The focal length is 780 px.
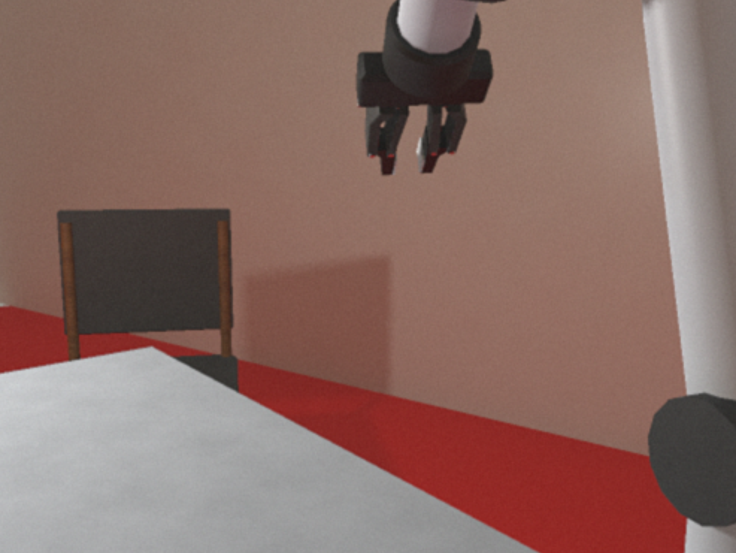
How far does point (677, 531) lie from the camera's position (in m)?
2.087

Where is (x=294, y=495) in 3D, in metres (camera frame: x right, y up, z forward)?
(-0.059, -0.176, 0.638)

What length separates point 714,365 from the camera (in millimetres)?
360

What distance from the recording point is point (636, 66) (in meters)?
2.395

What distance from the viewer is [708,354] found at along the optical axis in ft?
1.189

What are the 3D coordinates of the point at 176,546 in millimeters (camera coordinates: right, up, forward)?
(-135, -191, 563)

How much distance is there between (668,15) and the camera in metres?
0.367

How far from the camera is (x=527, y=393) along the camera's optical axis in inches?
109.92

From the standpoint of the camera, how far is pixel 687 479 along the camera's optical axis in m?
0.367

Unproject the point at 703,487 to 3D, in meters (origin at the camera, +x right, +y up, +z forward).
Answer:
(0.155, -0.098, 0.358)

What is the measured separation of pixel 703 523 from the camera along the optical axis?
1.181 ft

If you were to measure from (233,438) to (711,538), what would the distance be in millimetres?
483

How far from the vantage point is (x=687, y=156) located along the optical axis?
14.33 inches
